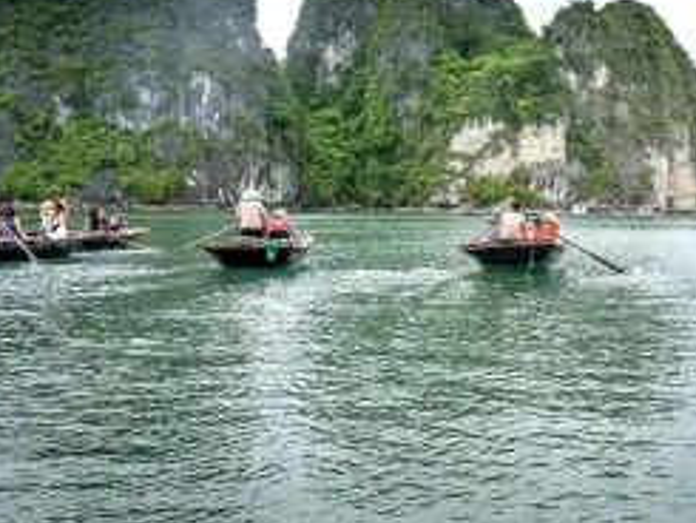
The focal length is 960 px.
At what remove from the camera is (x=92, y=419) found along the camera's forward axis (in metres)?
13.4

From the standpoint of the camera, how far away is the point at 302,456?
1124 cm

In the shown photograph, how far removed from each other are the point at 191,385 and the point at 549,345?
7.12 m

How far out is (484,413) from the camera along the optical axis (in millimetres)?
12991

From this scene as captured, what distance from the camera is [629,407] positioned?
42.6ft

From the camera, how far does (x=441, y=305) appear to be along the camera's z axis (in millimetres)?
25969

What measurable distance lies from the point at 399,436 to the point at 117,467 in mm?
3199

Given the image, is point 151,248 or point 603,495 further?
point 151,248

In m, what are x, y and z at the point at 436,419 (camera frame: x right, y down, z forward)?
(1.24, 2.13, 12.81)

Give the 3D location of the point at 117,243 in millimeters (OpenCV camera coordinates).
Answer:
(-10510, -782, 49991)

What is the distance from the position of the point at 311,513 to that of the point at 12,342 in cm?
1233

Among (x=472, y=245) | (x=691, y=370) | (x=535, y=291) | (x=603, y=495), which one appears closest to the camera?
(x=603, y=495)

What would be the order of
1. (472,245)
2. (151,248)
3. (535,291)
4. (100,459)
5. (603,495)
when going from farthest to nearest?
(151,248)
(472,245)
(535,291)
(100,459)
(603,495)

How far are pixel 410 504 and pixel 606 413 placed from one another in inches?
179

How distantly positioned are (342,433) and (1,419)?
4502mm

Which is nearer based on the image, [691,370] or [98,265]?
[691,370]

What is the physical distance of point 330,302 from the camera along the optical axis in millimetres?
26852

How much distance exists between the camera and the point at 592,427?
39.2ft

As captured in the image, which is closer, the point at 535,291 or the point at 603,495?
the point at 603,495

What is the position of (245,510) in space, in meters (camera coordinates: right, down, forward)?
(-0.89, 2.37, 9.42)

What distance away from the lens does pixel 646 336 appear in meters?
19.7

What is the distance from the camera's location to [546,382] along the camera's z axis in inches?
594

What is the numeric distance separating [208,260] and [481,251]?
43.7 ft
